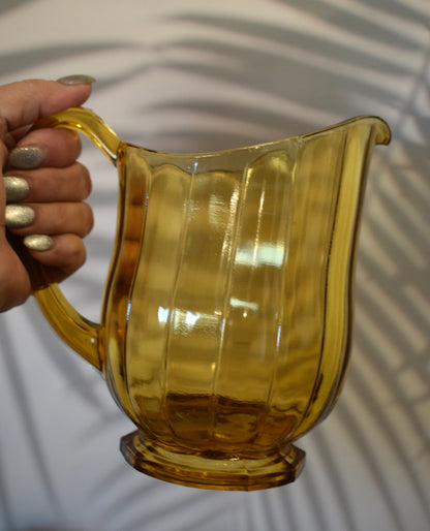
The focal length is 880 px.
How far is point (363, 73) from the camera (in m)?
0.57
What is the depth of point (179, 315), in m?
0.41
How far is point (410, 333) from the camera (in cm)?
58.2
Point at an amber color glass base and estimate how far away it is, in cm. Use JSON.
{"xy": [213, 465], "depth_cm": 42.1}
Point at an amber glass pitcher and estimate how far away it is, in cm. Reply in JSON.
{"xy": [224, 298], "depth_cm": 40.5}
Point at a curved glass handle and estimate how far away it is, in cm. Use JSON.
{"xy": [40, 281], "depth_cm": 47.8}
